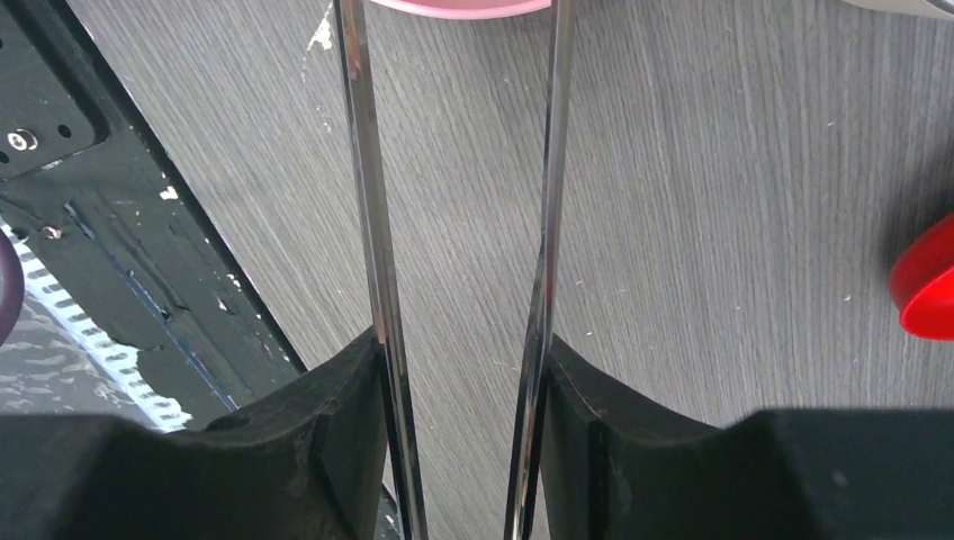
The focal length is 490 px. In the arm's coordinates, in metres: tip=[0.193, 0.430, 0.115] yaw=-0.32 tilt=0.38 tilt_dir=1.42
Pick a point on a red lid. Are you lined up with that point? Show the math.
Red lid: at (923, 272)
Where the gripper would land: (478, 213)
Offset right in the picture ≈ 0.182 m
Offset up in the picture ≈ -0.004 m
Picture right, in the arm's axes = (cos(yaw), sin(yaw)) = (cos(-0.32), sin(-0.32)) = (0.949, -0.315)
Picture up, in the arm's axes = (-sin(yaw), cos(yaw)) = (0.315, 0.949)
Move = offset right × picture right + offset up × picture up = 0.182 × (0.949, -0.315) + (-0.004) × (0.315, 0.949) = (0.171, -0.061) m
Goal = tip + move = (0.193, 0.430) + (0.171, -0.061) = (0.364, 0.369) m
Length of the move = √(0.171² + (-0.061)²) = 0.182 m
Lined up (within 0.02 m)? 0.182 ≥ 0.02, so no
